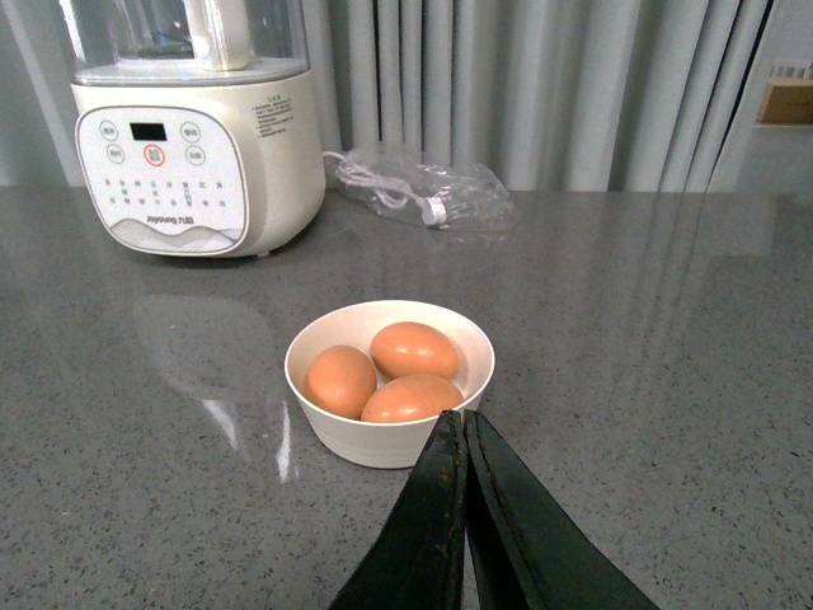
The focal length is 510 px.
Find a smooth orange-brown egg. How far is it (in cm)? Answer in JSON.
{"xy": [408, 348], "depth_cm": 31.0}
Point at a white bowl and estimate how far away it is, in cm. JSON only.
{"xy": [379, 445], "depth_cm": 25.3}
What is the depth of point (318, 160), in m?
0.549
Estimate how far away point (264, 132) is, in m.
0.441
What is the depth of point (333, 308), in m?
0.430
